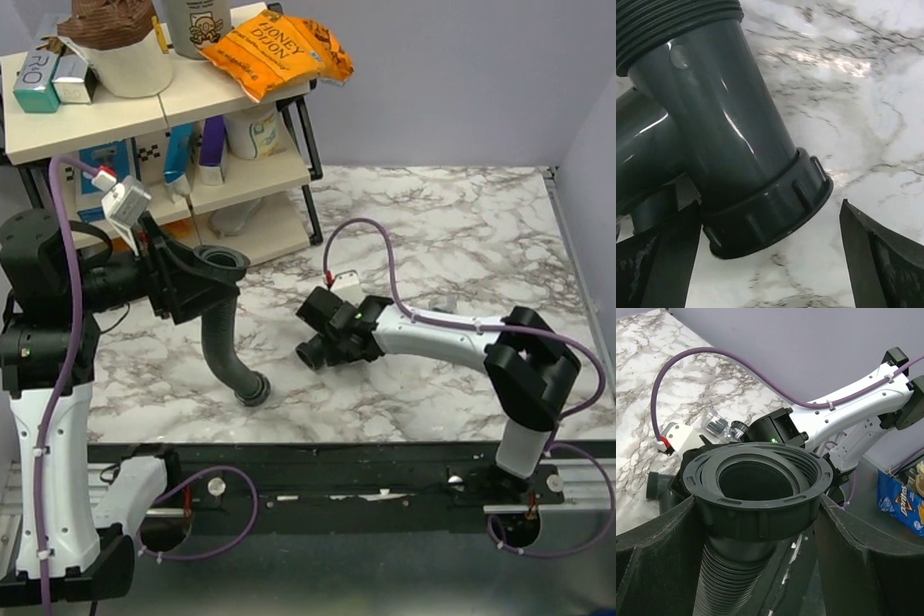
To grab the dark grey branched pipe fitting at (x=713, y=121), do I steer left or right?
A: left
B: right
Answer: A: left
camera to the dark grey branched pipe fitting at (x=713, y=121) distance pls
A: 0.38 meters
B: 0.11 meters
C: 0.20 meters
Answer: B: 0.11 meters
